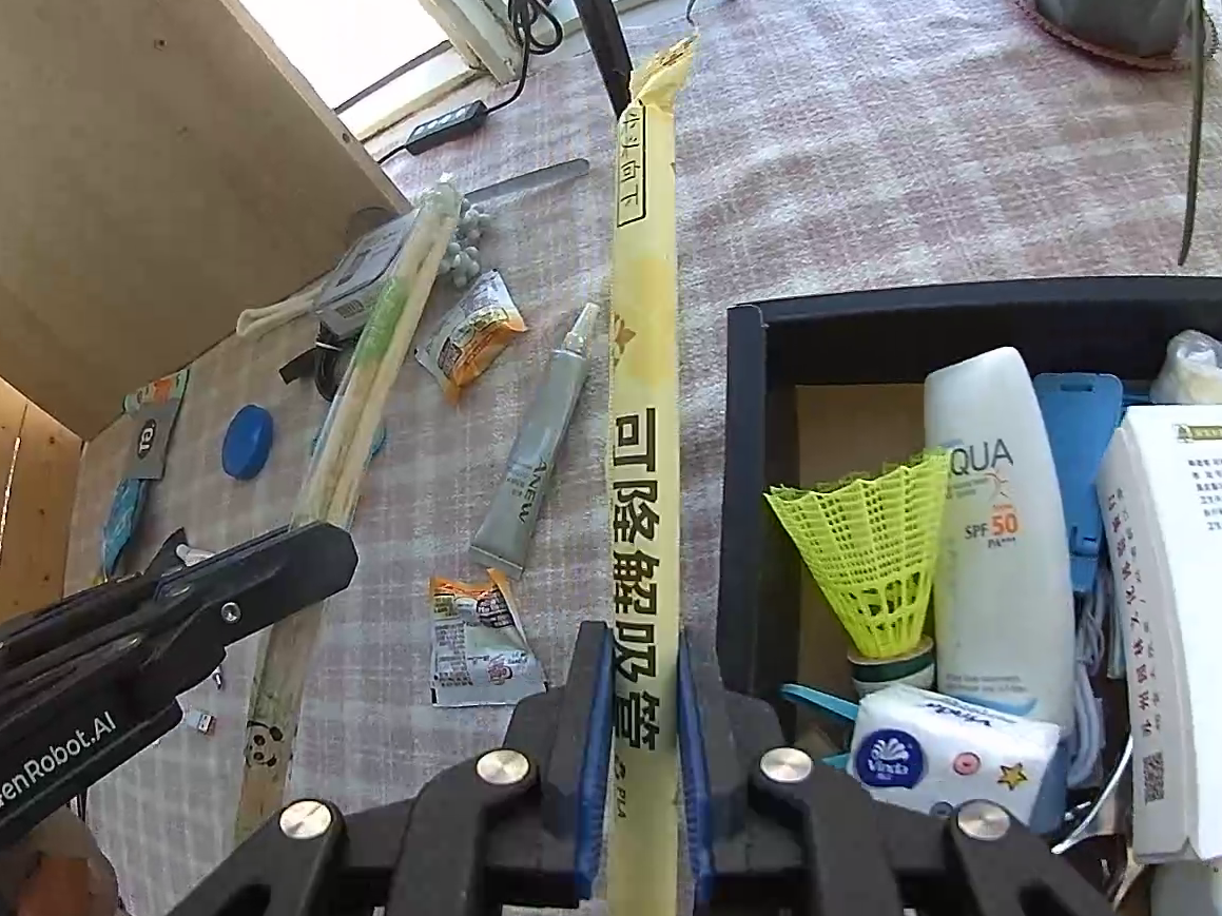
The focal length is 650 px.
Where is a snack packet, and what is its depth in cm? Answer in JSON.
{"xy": [481, 324], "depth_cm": 30.1}
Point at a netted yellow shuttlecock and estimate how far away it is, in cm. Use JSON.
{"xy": [867, 538], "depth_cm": 16.6}
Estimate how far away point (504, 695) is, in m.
0.25
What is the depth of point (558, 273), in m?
0.31
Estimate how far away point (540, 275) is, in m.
0.32
